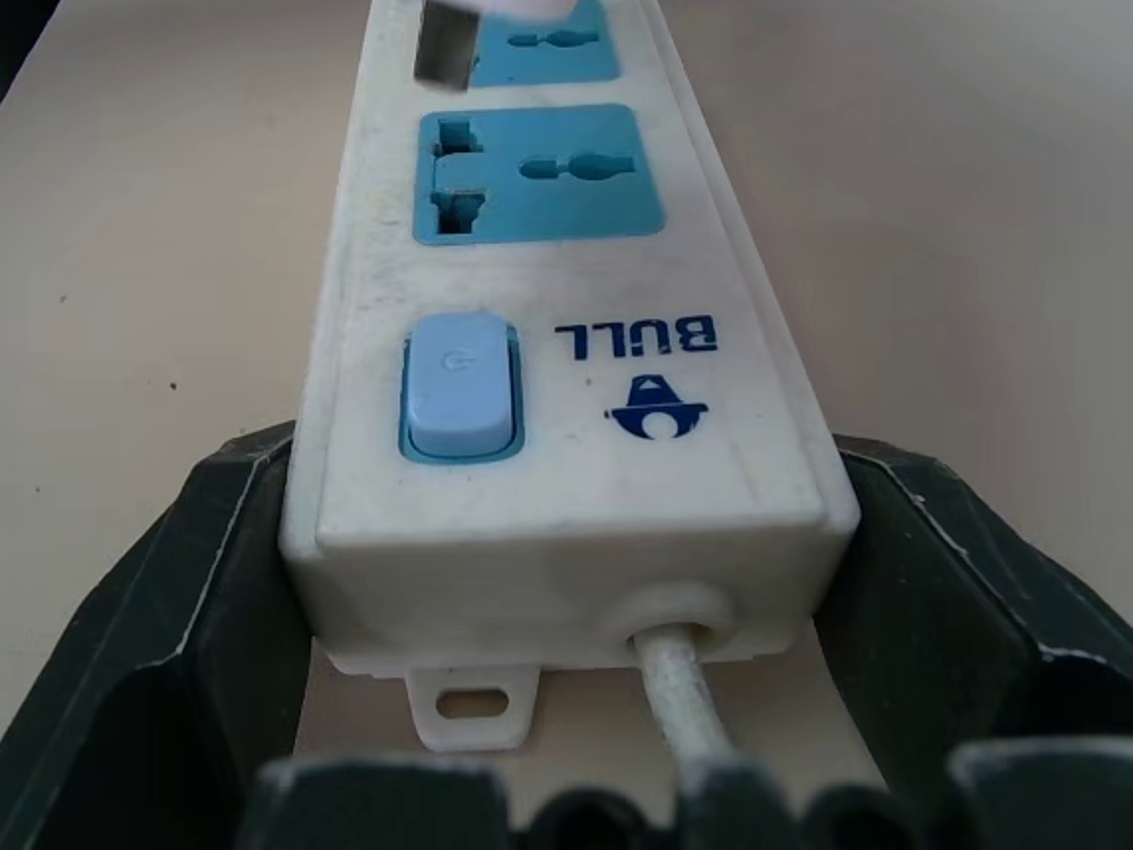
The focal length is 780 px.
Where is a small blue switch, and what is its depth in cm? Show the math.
Location: (456, 355)
Opposite edges: (405, 387), (512, 383)
Apparent span = √((512 − 405)² + (387 − 383)²) = 107 px
Actual span ≈ 1.1 cm
Distance = focal length × actual span ÷ apparent span = 780 × 1.1 ÷ 107 = 8.0 cm
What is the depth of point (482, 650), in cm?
8.3
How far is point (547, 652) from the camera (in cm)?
8.3
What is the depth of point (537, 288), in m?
0.089
